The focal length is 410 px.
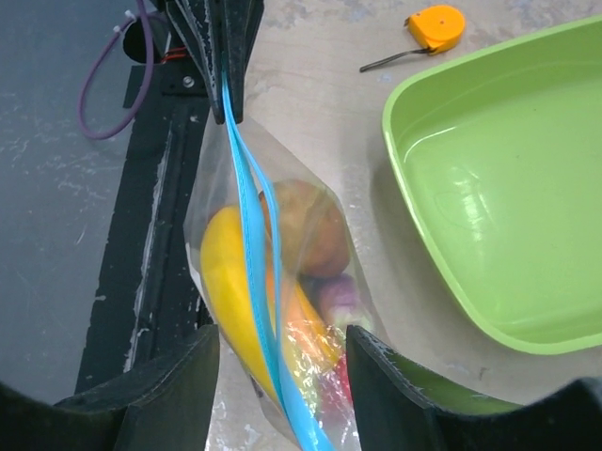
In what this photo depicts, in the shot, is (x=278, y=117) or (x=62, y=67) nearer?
(x=278, y=117)

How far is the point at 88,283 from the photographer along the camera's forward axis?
41.8cm

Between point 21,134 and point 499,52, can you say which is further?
point 21,134

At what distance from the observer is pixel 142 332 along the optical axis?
399 mm

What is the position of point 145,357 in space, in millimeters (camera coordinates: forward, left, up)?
(390, 152, -129)

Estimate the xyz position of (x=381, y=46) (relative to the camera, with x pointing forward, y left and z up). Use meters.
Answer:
(0.517, -0.100, 0.225)

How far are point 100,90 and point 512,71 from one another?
483 millimetres

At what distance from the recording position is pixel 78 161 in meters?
0.472

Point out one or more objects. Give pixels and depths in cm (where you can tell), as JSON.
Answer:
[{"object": "yellow banana", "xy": [225, 272]}, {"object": "orange tape measure", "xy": [436, 26], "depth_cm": 49.8}]

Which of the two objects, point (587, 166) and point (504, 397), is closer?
point (504, 397)

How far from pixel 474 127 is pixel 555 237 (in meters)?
0.144

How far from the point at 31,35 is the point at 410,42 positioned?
0.513m

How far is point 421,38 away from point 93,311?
1.598 feet

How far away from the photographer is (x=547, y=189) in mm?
433

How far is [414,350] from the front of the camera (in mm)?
386

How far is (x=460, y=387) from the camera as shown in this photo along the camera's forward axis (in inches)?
3.41

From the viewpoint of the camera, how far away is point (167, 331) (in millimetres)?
400

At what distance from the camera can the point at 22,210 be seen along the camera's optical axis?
1.484 feet
